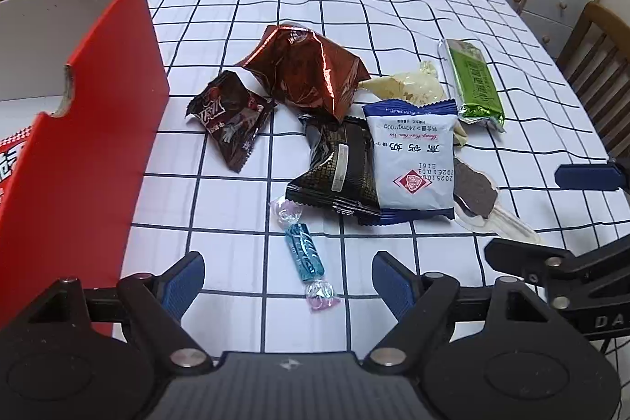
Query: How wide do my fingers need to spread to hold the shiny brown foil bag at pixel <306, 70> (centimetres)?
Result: 7.6 cm.
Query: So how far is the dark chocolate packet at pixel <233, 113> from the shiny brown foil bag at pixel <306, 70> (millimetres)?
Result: 59 mm.
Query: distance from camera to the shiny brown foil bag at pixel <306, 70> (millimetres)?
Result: 228 mm.
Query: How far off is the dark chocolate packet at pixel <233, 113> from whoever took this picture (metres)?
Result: 0.217 m.
